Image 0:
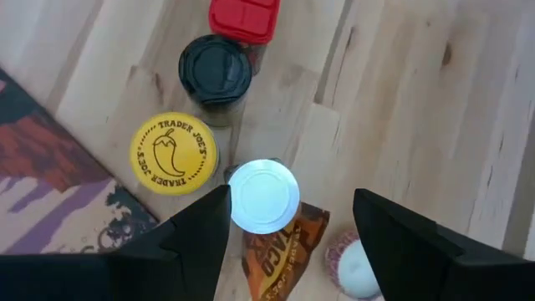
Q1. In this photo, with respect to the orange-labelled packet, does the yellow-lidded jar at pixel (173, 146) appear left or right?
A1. left

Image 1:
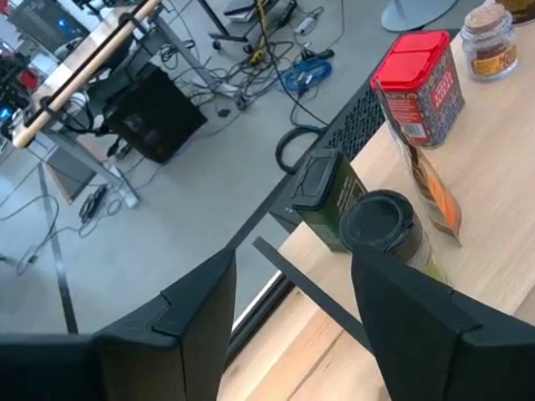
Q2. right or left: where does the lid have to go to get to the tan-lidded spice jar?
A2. right

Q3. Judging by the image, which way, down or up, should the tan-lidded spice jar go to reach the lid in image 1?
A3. down

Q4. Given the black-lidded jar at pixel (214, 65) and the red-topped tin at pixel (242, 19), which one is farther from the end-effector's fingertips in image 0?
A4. the red-topped tin

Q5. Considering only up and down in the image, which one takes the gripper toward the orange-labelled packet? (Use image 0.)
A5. down

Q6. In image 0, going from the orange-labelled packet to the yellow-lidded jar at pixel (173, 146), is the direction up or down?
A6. up

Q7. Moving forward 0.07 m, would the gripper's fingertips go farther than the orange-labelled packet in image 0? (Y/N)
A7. Y

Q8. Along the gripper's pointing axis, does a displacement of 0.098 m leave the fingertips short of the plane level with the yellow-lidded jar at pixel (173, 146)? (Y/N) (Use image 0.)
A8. N

